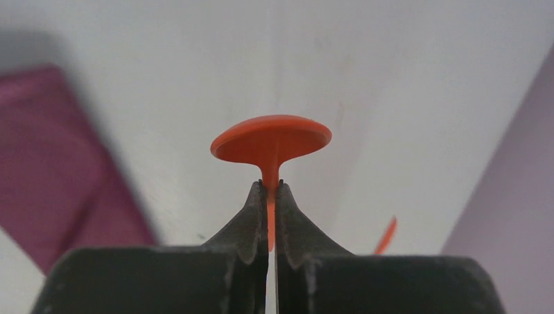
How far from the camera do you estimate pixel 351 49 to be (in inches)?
10.25

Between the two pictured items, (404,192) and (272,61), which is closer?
(272,61)

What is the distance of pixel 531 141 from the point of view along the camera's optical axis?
389mm

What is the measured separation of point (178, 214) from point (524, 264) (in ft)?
1.48

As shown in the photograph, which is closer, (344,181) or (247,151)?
(247,151)

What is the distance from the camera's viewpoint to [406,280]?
31 mm

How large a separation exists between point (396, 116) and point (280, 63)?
5.57 inches

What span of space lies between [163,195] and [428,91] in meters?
0.28

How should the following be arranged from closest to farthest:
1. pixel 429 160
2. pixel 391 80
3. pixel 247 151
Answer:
pixel 247 151, pixel 391 80, pixel 429 160

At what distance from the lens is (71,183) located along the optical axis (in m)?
0.22

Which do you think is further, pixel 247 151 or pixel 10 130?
pixel 10 130

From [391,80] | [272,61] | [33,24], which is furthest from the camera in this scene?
[391,80]

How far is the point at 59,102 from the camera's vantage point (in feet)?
0.62

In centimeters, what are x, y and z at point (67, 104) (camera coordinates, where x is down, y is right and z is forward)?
(-3.4, -13.6, 19.2)

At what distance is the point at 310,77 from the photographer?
10.22 inches

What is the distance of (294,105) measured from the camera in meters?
0.27

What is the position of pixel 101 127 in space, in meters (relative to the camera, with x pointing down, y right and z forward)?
(-0.022, -0.133, 0.225)

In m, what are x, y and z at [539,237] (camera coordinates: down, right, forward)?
(0.103, 0.338, 0.385)

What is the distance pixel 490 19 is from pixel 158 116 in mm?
325

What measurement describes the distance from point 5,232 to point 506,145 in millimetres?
534

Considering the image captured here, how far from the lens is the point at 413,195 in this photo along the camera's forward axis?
379 millimetres

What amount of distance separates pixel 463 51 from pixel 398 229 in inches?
8.98

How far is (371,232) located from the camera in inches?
15.16
